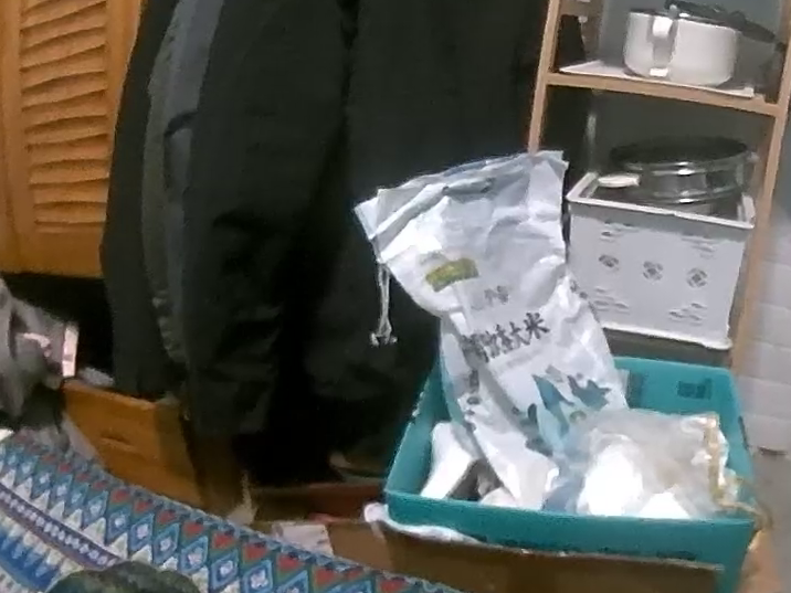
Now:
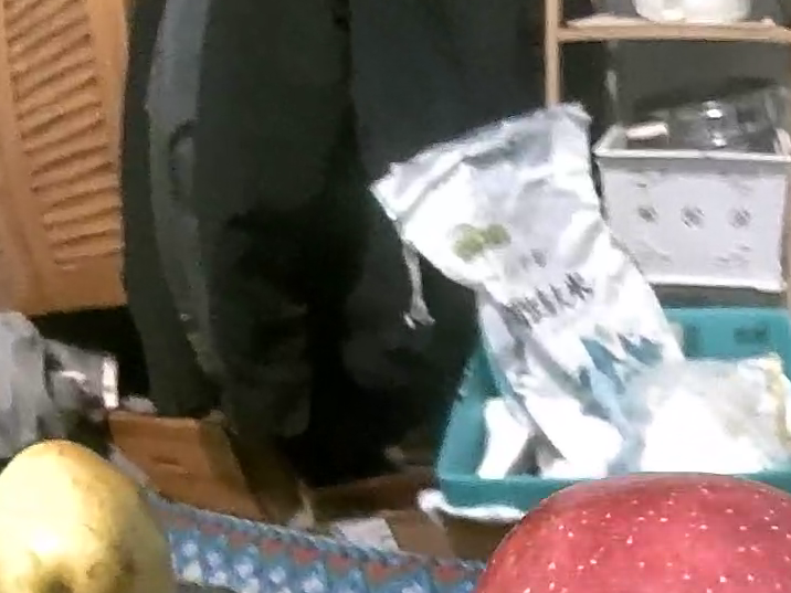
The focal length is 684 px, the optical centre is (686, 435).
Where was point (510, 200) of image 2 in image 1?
[483, 235]
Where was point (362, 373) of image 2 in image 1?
[323, 382]
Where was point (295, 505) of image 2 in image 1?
[237, 499]
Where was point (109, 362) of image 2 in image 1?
[72, 331]
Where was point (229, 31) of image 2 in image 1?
[241, 30]
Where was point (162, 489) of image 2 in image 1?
[109, 465]
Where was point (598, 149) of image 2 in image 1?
[570, 195]
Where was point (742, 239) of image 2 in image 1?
[697, 297]
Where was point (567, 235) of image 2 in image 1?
[531, 276]
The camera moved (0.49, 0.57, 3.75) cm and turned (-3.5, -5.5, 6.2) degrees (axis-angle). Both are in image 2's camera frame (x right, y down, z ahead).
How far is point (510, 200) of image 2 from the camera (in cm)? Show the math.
Match in image 1: (483, 235)
Lens distortion: too large to triangulate
Depth ≈ 61.7 cm
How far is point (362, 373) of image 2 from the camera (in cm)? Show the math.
Match in image 1: (323, 382)
Lens distortion: too large to triangulate
Depth ≈ 74.6 cm
